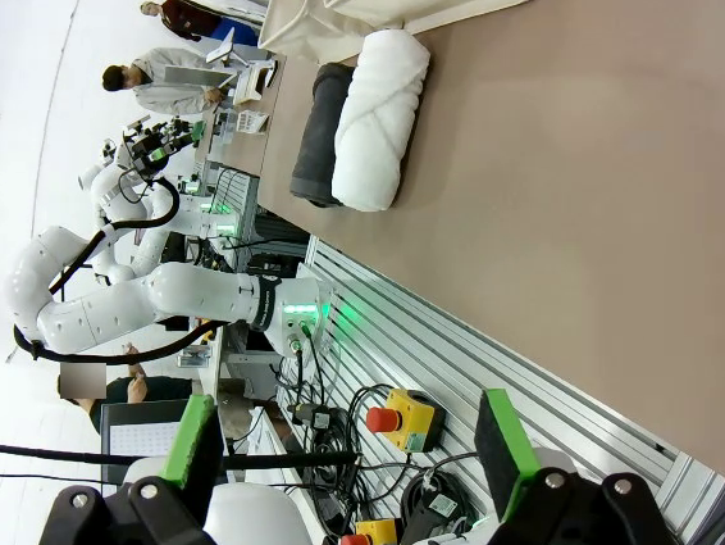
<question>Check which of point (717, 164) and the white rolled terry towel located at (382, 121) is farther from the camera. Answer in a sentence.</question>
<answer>For point (717, 164) versus the white rolled terry towel located at (382, 121), the deeper object is the white rolled terry towel located at (382, 121).</answer>
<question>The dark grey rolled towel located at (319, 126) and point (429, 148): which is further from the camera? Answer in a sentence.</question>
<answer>In terms of distance to the camera, between the dark grey rolled towel located at (319, 126) and point (429, 148) the larger belongs to the dark grey rolled towel located at (319, 126).</answer>
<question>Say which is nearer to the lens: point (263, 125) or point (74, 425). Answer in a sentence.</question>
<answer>Of point (263, 125) and point (74, 425), the lower depth value goes to point (263, 125).</answer>
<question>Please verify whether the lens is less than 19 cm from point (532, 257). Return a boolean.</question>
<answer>False</answer>
